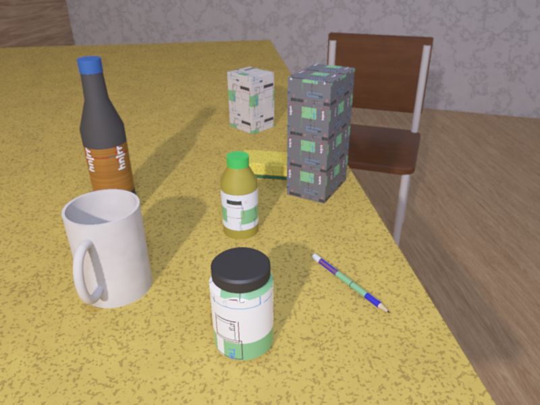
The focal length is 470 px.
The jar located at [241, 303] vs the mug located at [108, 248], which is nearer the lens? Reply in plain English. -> Measured from the camera, the closer of the jar located at [241, 303] and the mug located at [108, 248] is the jar.
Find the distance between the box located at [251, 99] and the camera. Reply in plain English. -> From the lens, the box located at [251, 99] is about 968 millimeters away.
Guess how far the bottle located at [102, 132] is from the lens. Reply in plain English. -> The distance between the lens and the bottle located at [102, 132] is 631 millimeters.
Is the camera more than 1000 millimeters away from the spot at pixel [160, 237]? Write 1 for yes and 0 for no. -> 0
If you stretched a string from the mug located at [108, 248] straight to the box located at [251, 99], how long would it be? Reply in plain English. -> In the real scene, the mug located at [108, 248] and the box located at [251, 99] are separated by 557 millimeters, point to point.
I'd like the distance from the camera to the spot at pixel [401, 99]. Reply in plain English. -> The picture puts the spot at pixel [401, 99] at a depth of 1981 millimeters.
